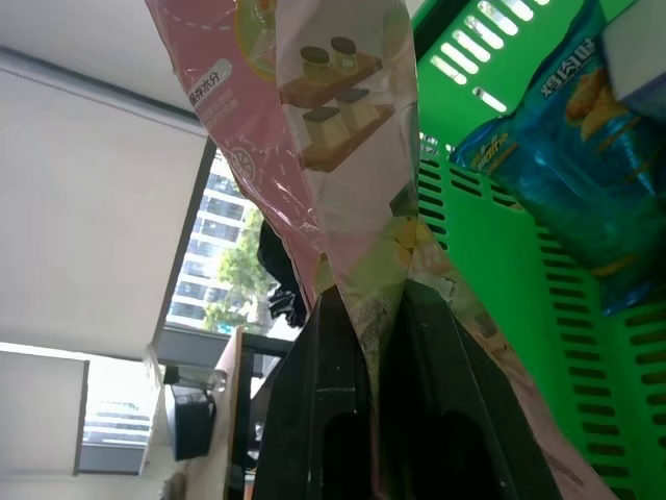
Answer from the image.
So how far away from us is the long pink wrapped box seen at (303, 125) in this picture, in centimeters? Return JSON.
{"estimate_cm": 8.7}
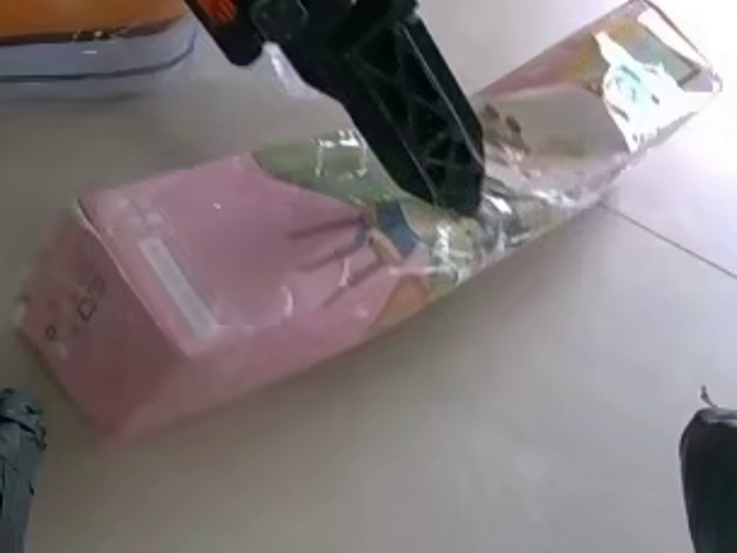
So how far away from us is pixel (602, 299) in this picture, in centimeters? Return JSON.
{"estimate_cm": 30.3}
